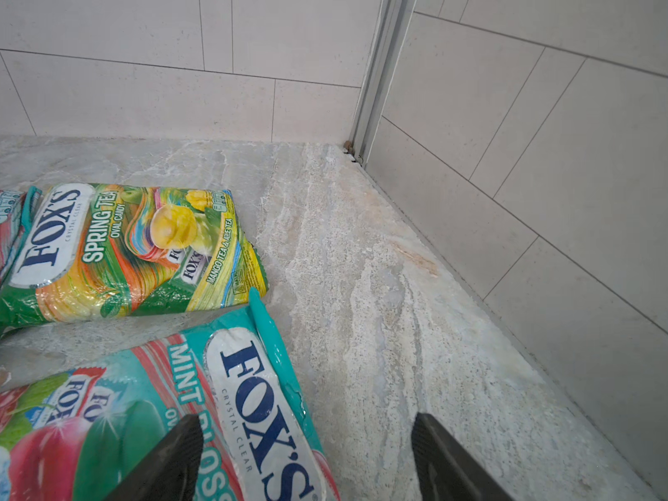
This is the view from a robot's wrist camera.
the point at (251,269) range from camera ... 20.9 centimetres
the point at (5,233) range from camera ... 18.4 centimetres
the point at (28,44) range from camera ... 28.5 centimetres
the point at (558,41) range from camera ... 26.2 centimetres
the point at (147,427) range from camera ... 11.3 centimetres
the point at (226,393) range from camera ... 14.0 centimetres
